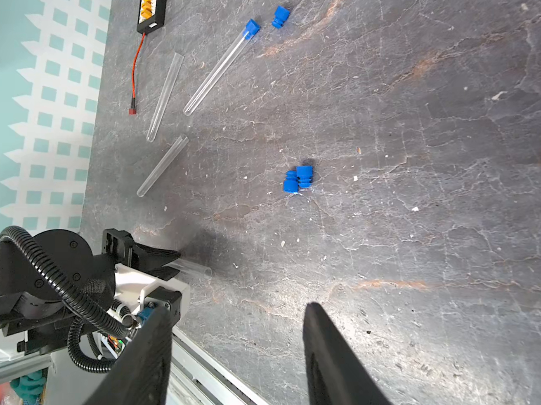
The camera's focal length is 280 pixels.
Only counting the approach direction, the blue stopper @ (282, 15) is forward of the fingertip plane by 30.7 cm.
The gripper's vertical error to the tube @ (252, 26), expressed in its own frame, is 8.4 cm up.
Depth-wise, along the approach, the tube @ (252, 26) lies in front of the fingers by 33.5 cm.
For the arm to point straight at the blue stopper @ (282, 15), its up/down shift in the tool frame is 9.6 cm up.
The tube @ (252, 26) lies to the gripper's right.
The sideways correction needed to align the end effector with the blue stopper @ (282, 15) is 5.5 cm to the right.
